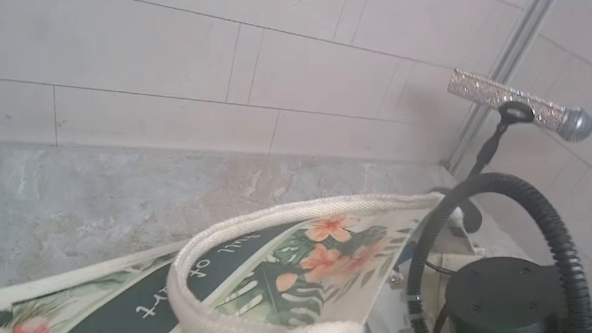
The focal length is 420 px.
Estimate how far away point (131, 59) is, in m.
0.568
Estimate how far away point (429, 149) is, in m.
0.929
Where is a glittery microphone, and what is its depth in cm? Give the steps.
Pixel: (571, 122)
Edges: (448, 83), (591, 130)
Size in pixels = sqrt((591 - 448)**2 + (130 - 83)**2) = 151 px
Real size ~ 23.8 cm
Depth = focal length * real size / size in pixels = 420 * 23.8 / 151 = 66.2 cm
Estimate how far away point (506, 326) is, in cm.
20.3
